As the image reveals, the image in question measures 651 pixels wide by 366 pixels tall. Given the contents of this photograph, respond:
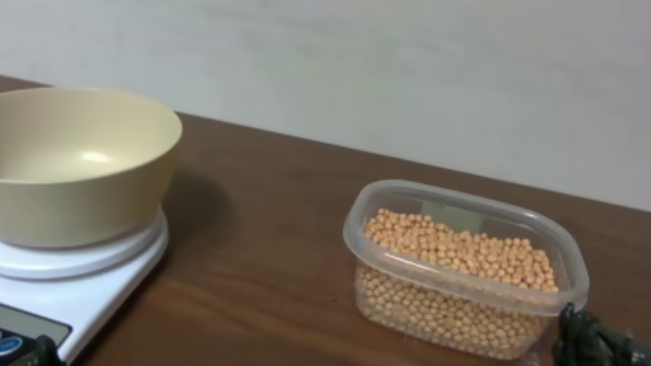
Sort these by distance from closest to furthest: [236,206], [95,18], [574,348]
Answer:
[574,348], [236,206], [95,18]

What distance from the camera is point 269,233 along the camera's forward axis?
1.443ft

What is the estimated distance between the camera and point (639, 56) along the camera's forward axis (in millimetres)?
527

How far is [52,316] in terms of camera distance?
28.7cm

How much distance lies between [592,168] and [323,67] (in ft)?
1.101

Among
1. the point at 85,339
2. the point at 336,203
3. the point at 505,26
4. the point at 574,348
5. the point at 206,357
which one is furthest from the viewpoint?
the point at 505,26

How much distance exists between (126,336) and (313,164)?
317mm

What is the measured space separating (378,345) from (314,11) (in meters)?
0.393

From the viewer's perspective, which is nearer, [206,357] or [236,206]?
[206,357]

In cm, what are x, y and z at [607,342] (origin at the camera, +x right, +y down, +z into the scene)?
(4.4, 2.5, 7.8)

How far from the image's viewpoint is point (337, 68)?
23.50 inches

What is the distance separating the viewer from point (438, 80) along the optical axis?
0.578 meters

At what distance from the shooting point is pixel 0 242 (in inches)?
12.25

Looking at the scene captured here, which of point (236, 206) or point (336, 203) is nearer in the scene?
point (236, 206)

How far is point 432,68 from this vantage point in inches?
22.58

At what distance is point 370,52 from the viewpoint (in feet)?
1.904

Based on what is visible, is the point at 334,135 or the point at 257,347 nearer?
the point at 257,347

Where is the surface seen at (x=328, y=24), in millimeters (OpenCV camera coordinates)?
(3, -183, 576)

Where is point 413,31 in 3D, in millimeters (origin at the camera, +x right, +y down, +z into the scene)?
(97, -170, 562)

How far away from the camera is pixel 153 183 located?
1.068ft

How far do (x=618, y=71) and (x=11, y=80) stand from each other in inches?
30.52

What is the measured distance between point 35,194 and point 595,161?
57.0 cm

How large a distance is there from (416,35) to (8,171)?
1.408ft
